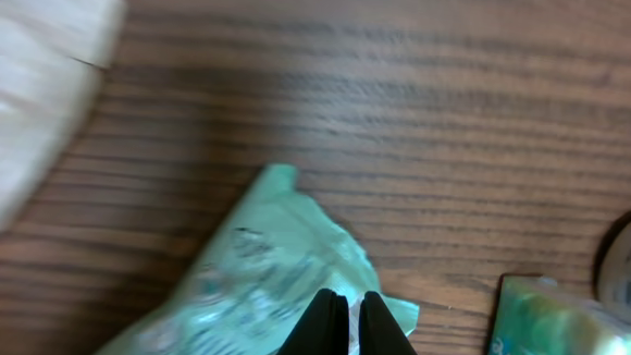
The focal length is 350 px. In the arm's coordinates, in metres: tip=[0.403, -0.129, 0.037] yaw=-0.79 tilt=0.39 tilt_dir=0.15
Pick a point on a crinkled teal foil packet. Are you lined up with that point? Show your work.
Crinkled teal foil packet: pixel (281, 254)
Going straight down, the gripper lands at: (333, 281)
Offset right in the picture ≈ -0.016 m
Offset up in the picture ≈ 0.009 m
Picture right, in the arm's axes = (cos(yaw), sin(yaw)) = (cos(-0.79), sin(-0.79)) = (0.704, -0.710)
Picture up, in the arm's axes = (-sin(yaw), cos(yaw)) = (0.710, 0.704)
Move = offset right · picture right + offset up · picture up = -0.016 · (0.704, -0.710) + 0.009 · (0.710, 0.704) = (-0.005, 0.018) m
Target = tip + move = (0.403, -0.129) + (-0.005, 0.018) = (0.398, -0.111) m
Distance to move = √((-0.005)² + 0.018²) = 0.019 m
Lined up (within 0.02 m)? 0.019 < 0.02, so yes
